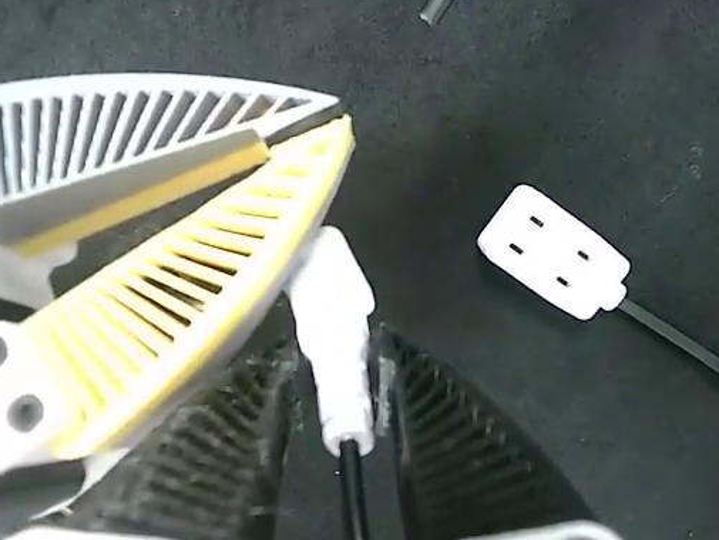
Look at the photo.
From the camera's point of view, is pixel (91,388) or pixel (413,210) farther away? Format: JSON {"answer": "pixel (413,210)"}
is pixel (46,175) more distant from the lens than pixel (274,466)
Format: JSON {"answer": true}
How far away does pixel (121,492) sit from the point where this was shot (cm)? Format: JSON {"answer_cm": 8.7}
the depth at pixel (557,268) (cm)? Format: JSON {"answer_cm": 23.5}
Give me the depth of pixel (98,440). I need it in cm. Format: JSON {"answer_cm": 11.0}
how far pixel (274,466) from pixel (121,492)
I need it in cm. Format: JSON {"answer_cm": 2.2}
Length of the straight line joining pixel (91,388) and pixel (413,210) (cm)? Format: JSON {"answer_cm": 15.8}
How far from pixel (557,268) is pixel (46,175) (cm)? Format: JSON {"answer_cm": 16.9}
